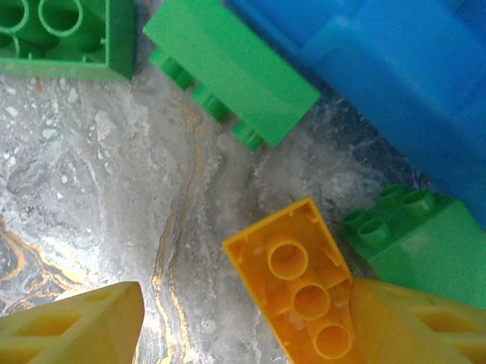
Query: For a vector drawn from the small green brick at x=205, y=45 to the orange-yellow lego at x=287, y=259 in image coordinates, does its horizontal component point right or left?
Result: right
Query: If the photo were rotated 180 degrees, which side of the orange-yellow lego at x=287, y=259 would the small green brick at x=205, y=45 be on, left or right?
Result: right
